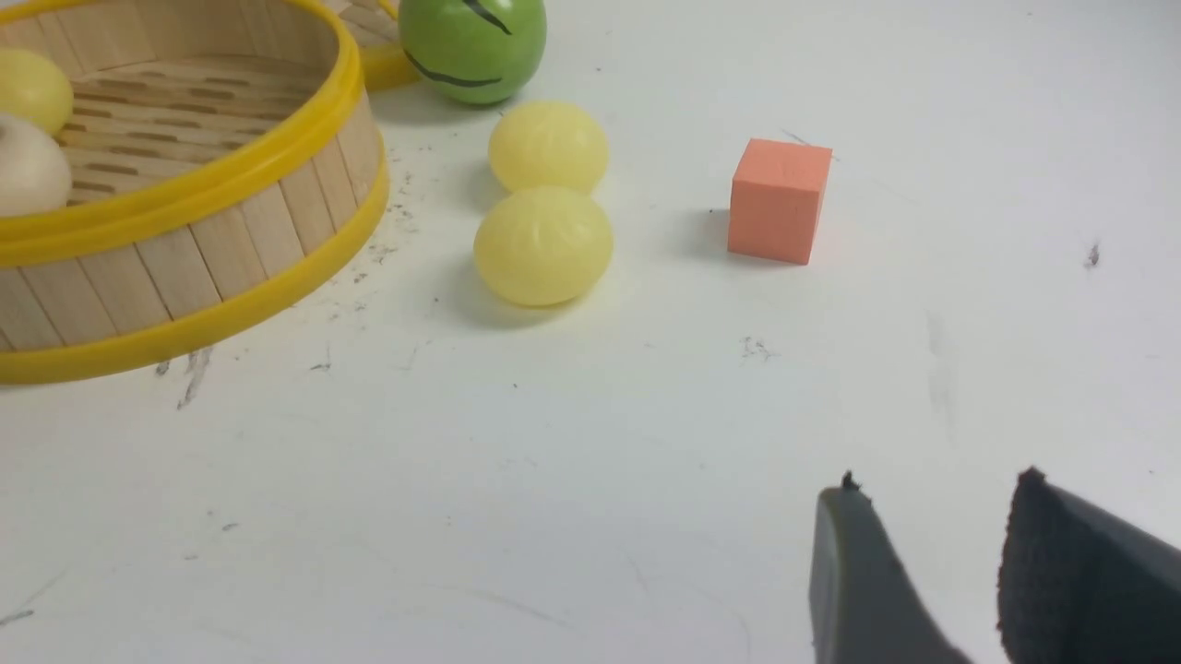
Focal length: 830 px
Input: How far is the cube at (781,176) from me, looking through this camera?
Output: Approximately 33.7 centimeters.
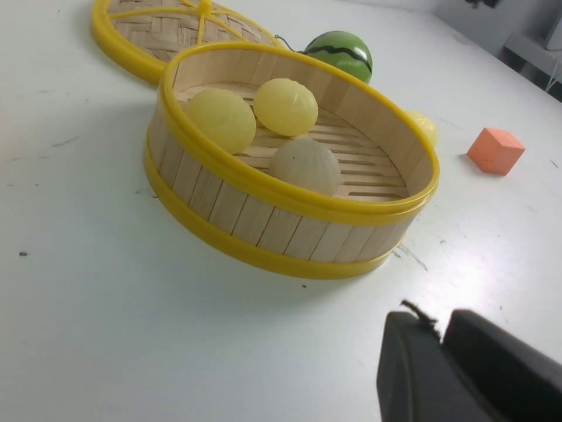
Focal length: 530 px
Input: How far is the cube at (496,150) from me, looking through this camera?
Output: Approximately 56.1 centimeters.
